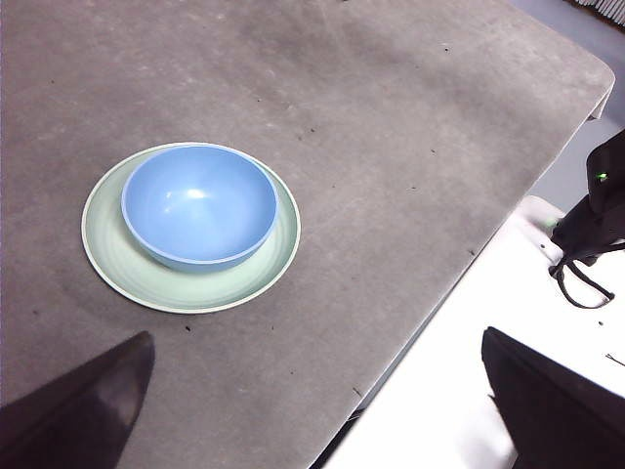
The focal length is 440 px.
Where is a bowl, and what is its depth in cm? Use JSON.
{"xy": [197, 205], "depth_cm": 45.6}
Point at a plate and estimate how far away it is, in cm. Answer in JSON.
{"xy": [128, 265], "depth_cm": 40.6}
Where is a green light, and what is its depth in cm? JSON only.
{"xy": [603, 177], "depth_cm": 46.7}
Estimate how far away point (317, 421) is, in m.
0.371
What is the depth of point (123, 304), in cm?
39.3
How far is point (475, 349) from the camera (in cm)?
44.2
